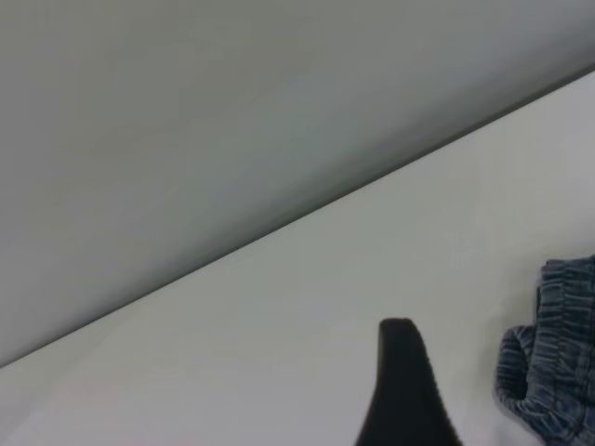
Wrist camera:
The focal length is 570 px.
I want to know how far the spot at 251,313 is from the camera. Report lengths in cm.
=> ~53.6 cm
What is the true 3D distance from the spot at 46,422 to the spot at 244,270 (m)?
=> ~0.243 m
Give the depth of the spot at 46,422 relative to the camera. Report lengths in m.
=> ~0.566 m
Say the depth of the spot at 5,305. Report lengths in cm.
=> ~59.8 cm
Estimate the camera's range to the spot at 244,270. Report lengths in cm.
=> ~56.8 cm
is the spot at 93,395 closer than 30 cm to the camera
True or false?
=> false
